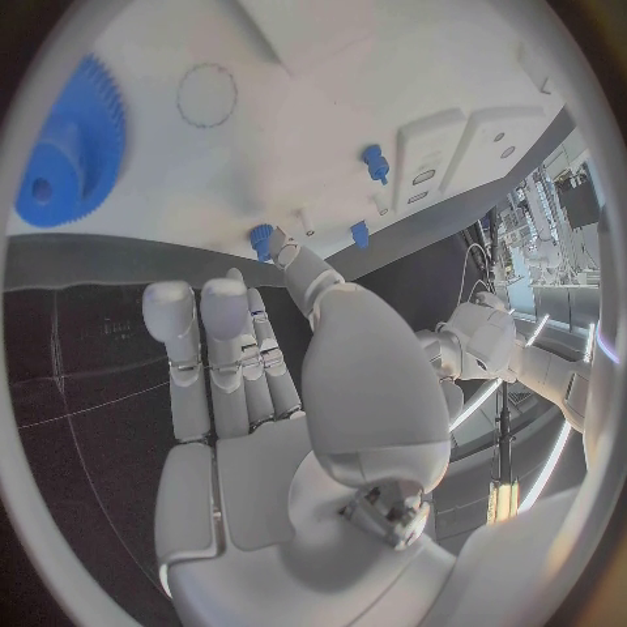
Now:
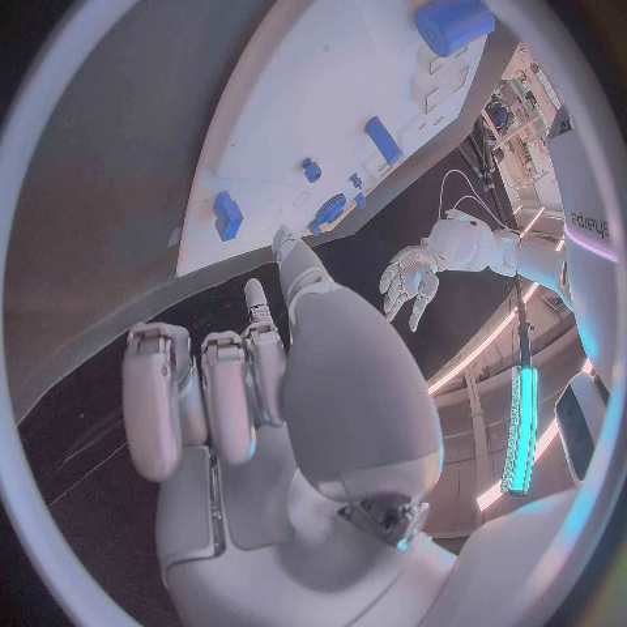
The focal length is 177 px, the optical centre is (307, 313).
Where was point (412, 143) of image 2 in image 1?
[467, 166]
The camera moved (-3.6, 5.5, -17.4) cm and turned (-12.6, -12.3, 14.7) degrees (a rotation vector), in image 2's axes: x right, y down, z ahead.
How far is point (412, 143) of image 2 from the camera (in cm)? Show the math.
In image 1: (467, 166)
Lens distortion: too large to triangulate
Depth by eye ≈ 22.0 cm
